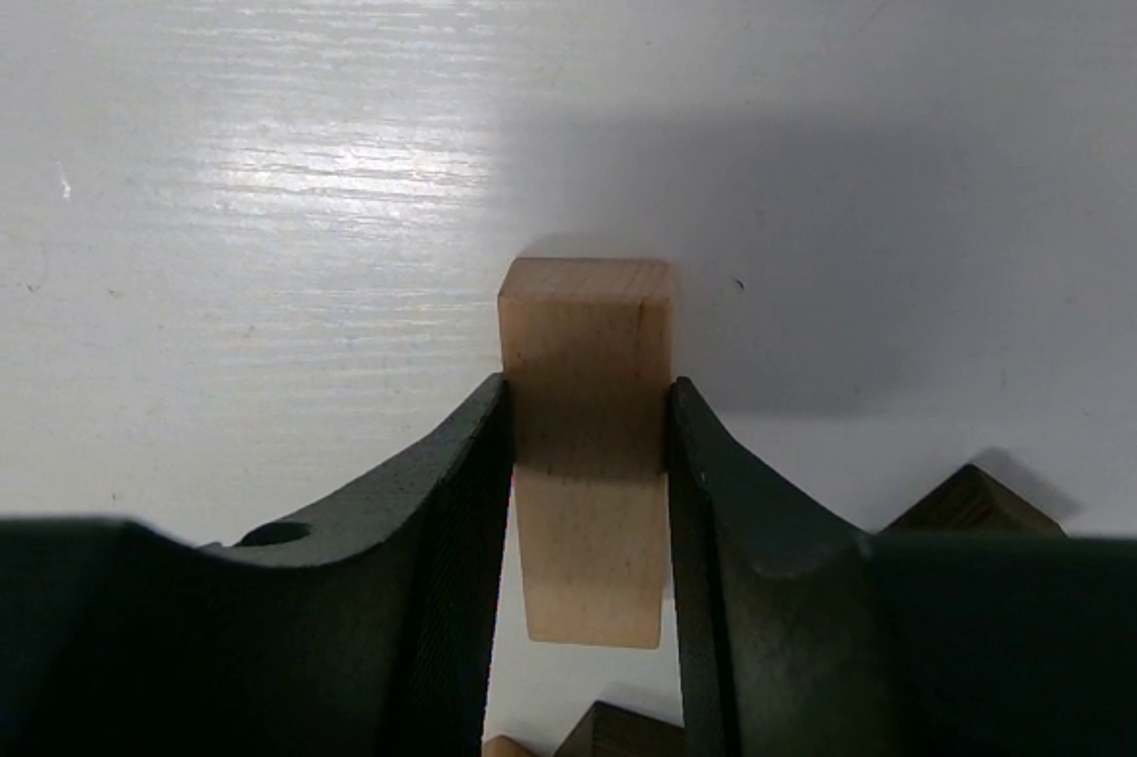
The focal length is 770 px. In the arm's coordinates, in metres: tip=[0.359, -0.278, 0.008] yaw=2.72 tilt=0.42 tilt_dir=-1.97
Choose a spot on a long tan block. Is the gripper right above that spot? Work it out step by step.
Long tan block: pixel (582, 322)
Where the gripper would land: (590, 384)
Gap right in the image: about 0.000 m
Gap up in the image: about 0.021 m
Image right, in the arm's axes = (cos(yaw), sin(yaw)) = (cos(2.72), sin(2.72)) = (-0.912, 0.409)
Image up, in the arm's axes = (-sin(yaw), cos(yaw)) = (-0.409, -0.912)
Move = gap right * image right + gap up * image up = 0.000 * (-0.912, 0.409) + 0.021 * (-0.409, -0.912) = (-0.009, -0.019) m
Target = tip + move = (0.359, -0.278) + (-0.009, -0.019) = (0.350, -0.297) m
Distance to move = sqrt((-0.009)^2 + (-0.019)^2) = 0.021 m
Lined up (within 0.02 m)? 0.021 >= 0.02, so no
